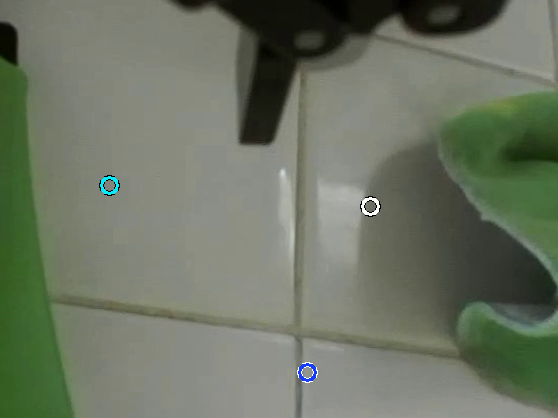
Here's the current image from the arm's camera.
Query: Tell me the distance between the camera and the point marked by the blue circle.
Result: 9.2 inches
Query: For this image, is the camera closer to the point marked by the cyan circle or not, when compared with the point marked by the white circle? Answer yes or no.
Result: yes
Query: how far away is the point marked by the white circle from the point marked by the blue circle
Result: 2.4 inches
